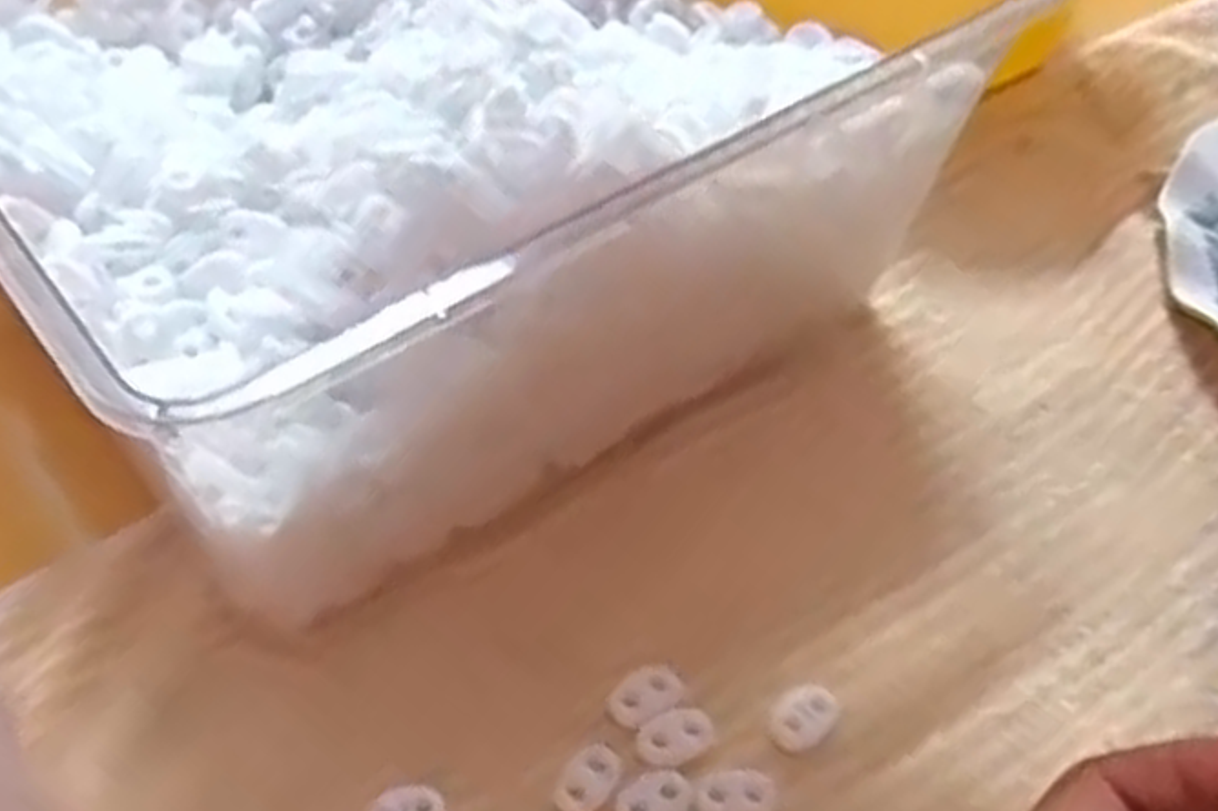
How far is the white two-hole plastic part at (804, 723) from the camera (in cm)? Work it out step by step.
Edges: (767, 717), (840, 717)
True span ≈ 2.1 cm
Span in pixels = 840 − 767 = 73 px
Focal length ≈ 1390 px
Depth = focal length × true span ÷ span in pixels = 1390 × 2.1 ÷ 73 = 40.0 cm
